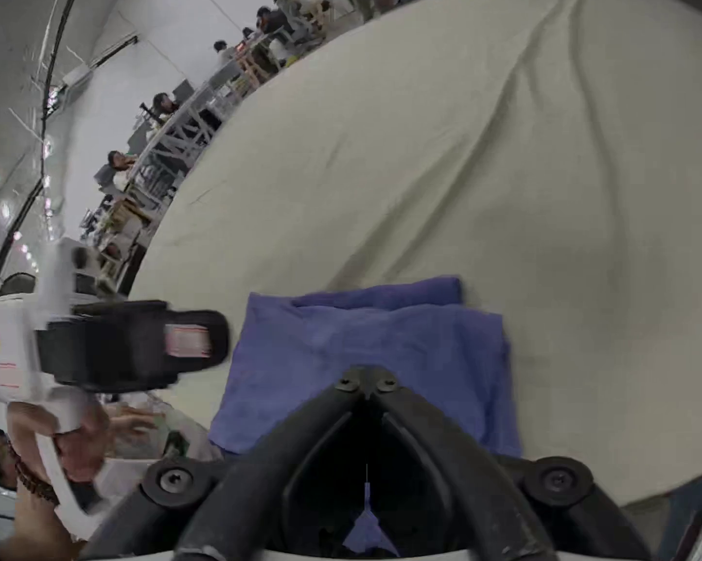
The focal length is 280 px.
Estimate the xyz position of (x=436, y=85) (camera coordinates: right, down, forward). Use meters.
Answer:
(0.134, -0.306, 0.348)

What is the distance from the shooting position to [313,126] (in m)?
0.512

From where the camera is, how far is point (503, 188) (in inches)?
8.60

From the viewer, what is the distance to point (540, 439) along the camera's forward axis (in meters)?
0.133

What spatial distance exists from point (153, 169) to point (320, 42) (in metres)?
3.524

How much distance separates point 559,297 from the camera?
0.160 metres

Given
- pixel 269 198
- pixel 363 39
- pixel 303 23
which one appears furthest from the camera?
pixel 303 23

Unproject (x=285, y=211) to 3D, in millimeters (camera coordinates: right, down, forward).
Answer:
(-101, -105, 407)

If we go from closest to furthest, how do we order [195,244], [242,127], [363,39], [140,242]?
[195,244], [363,39], [242,127], [140,242]

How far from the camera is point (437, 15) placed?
0.517m

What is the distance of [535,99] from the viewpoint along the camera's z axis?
0.757 feet

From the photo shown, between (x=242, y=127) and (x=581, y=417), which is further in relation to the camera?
(x=242, y=127)

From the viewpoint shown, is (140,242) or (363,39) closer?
(363,39)

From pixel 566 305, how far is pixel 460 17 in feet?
2.444

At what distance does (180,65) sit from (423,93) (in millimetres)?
9239

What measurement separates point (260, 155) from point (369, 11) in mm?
3731

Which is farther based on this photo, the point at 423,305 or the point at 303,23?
the point at 303,23

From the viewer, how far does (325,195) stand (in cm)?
36.5

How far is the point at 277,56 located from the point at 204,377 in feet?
16.064

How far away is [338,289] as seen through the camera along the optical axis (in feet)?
0.910

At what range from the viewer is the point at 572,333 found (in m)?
0.146

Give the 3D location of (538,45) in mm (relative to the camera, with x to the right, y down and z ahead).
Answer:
(302, -369, 259)

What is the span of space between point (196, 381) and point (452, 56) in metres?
0.690
